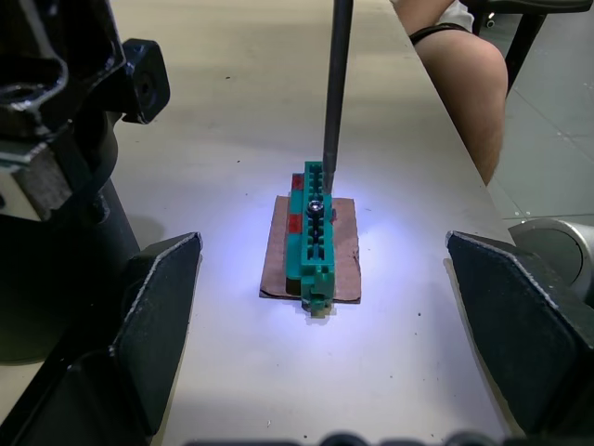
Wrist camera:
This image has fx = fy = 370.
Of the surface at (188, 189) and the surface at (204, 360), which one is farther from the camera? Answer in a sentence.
Of the surface at (204, 360) and the surface at (188, 189), the one sitting further away is the surface at (188, 189).

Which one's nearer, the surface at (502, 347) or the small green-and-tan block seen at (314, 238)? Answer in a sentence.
Of the surface at (502, 347) and the small green-and-tan block seen at (314, 238), the one in front from the camera's view is the surface at (502, 347).

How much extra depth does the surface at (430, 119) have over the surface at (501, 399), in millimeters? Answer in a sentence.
Measured from the camera, the surface at (430, 119) sits behind the surface at (501, 399) by 91mm.

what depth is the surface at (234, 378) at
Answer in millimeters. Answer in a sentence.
The distance from the camera to the surface at (234, 378) is 87mm.

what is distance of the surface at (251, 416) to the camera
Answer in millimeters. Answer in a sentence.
The distance between the camera and the surface at (251, 416) comes out to 81mm.

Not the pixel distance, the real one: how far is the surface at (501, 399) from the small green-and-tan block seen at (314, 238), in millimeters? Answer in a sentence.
From the surface at (501, 399) to the small green-and-tan block seen at (314, 238) it is 58mm.

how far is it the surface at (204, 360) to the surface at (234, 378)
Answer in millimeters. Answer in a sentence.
From the surface at (204, 360) to the surface at (234, 378) it is 9mm.

